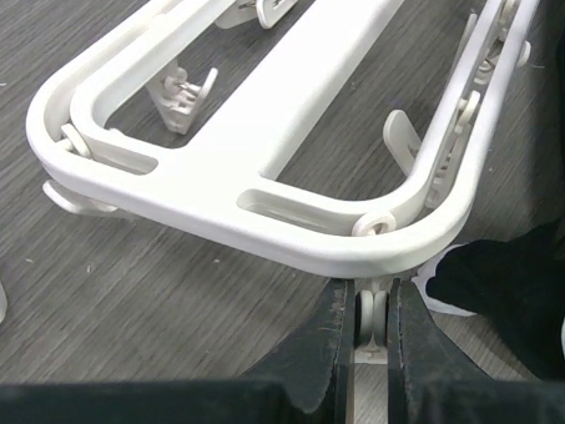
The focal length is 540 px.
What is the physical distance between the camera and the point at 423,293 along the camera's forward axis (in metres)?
0.239

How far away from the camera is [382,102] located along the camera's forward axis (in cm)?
28.4

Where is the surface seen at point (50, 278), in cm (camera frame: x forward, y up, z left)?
(24.8, -2.9, 9.7)

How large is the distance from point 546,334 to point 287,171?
14.4 cm

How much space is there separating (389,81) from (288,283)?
0.406ft

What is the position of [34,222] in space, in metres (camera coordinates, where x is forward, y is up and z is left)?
(0.257, -0.005, 0.106)

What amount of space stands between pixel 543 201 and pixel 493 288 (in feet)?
0.225

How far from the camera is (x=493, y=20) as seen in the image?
17.2cm

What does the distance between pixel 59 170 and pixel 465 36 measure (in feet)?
0.760

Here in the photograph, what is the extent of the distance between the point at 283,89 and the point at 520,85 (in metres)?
0.190

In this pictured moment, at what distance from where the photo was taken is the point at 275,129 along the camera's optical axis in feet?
0.503

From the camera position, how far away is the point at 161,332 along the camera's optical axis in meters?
0.241

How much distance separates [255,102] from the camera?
0.526 ft

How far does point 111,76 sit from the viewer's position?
0.563 ft

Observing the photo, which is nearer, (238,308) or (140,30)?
(140,30)

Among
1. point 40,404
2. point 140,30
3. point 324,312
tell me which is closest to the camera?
point 40,404

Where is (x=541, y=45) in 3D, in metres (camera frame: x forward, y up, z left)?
(0.302, 0.100, -0.154)

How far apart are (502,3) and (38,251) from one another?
0.702 feet

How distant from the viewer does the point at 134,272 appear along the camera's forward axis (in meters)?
0.250

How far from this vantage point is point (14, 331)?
9.47 inches

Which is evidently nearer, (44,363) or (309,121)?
(309,121)

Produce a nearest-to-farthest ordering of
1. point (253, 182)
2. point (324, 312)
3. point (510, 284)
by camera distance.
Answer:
point (324, 312), point (253, 182), point (510, 284)

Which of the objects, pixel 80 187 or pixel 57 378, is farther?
pixel 57 378
